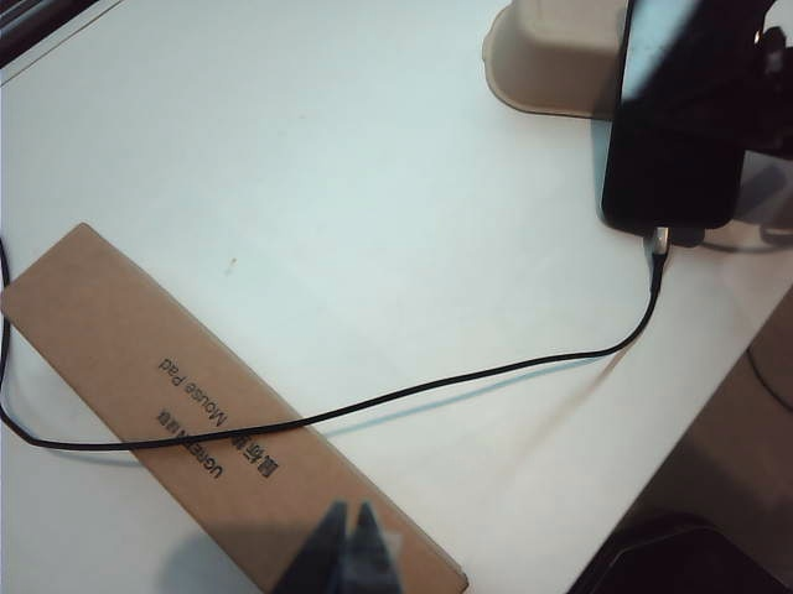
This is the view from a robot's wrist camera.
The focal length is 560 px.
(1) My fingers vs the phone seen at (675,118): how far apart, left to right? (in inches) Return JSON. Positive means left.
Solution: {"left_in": -7.2}
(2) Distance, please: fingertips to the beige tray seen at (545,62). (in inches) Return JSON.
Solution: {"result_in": 15.3}
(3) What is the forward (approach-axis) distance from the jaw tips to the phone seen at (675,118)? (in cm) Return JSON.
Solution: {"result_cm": 31.7}
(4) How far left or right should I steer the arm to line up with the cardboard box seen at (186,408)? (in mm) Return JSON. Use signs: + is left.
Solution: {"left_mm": 106}
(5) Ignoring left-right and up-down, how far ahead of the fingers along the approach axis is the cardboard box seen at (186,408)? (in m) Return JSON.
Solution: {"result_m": 0.162}
